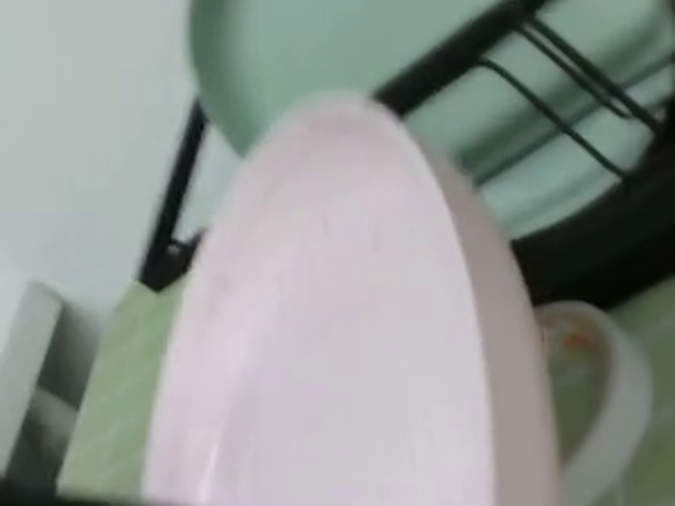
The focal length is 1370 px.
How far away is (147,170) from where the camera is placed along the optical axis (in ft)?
3.06

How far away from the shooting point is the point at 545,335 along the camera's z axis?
51.0 cm

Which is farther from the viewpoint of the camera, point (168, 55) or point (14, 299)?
point (14, 299)

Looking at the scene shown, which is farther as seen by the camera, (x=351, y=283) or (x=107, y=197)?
(x=107, y=197)

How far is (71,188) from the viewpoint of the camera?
0.96 m

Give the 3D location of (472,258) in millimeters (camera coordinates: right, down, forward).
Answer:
(24, 1, 244)

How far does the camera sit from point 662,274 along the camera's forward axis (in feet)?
1.60

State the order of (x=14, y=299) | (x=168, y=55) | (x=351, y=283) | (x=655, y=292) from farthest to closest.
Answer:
(x=14, y=299) > (x=168, y=55) > (x=655, y=292) > (x=351, y=283)

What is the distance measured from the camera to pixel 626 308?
0.49m

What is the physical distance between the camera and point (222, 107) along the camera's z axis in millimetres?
569

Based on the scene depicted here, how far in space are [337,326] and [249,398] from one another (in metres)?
0.06

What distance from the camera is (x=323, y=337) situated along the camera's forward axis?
0.34m

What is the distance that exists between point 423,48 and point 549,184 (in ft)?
0.23

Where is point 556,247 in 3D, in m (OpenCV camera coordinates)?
(0.081, -0.002, 0.524)

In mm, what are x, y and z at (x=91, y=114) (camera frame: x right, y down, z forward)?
(-163, -93, 908)

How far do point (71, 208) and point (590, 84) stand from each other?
56.3cm

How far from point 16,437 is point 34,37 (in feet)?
1.01

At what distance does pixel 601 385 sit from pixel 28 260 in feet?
2.10

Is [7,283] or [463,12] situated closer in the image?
[463,12]

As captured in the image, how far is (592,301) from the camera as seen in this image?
1.669 feet

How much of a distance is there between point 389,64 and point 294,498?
249 mm

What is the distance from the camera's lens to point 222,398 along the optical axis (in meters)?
0.39

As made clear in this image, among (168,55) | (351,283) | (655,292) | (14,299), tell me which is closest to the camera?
(351,283)
